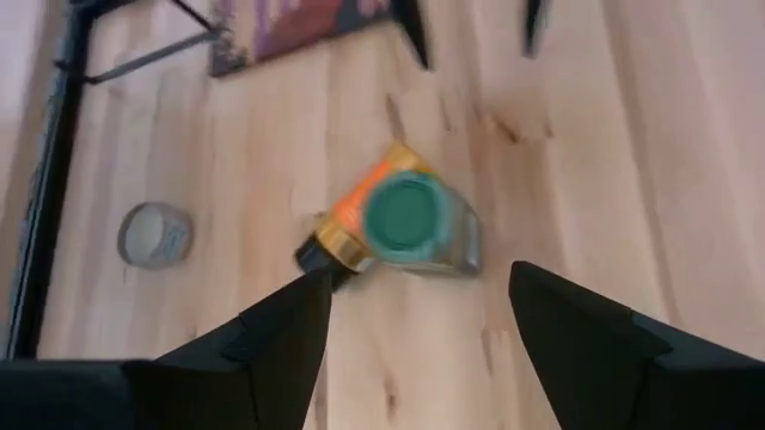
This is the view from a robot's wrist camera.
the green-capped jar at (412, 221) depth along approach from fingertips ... 6.8 centimeters.
